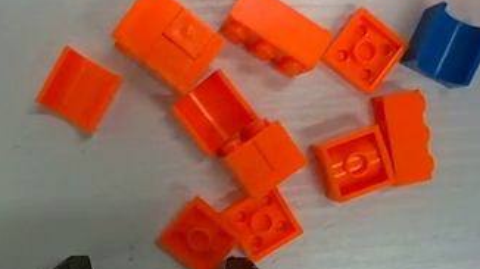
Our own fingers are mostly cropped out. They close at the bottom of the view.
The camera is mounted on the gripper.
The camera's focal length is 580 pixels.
* **the square orange brick at (x=354, y=159) depth along approach from the jaw tips (m):** 0.02
* **the square orange brick at (x=354, y=159) offset from gripper (L/R) (m; positive means right):** 0.05
* **the small orange lego at (x=78, y=90) offset from fingertips along pointing direction (m):** 0.03
* **the small orange lego at (x=78, y=90) lateral displacement from the gripper axis (m; count right as positive):** -0.02
